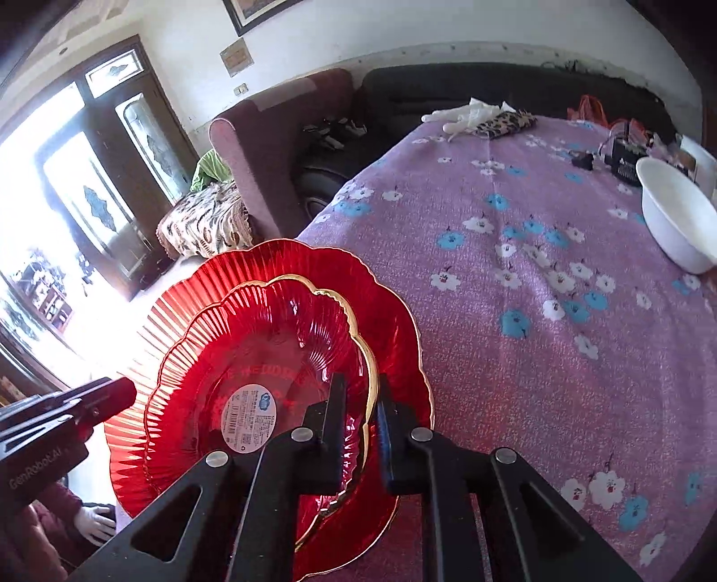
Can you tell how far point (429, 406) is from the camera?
100 millimetres.
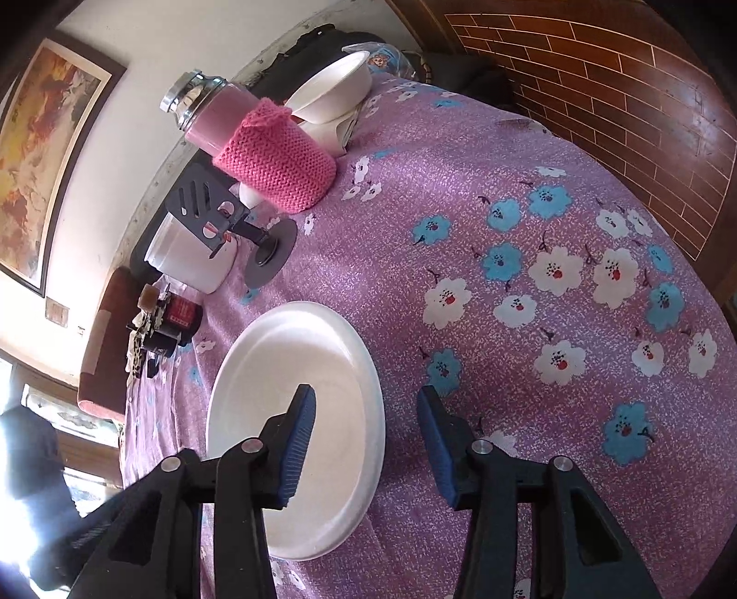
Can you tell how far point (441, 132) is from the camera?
176 millimetres.
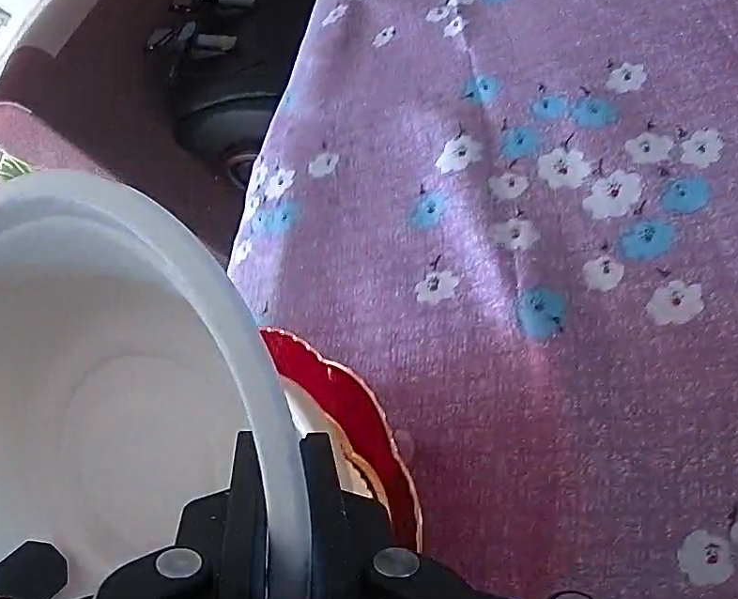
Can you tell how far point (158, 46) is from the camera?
1206 millimetres.
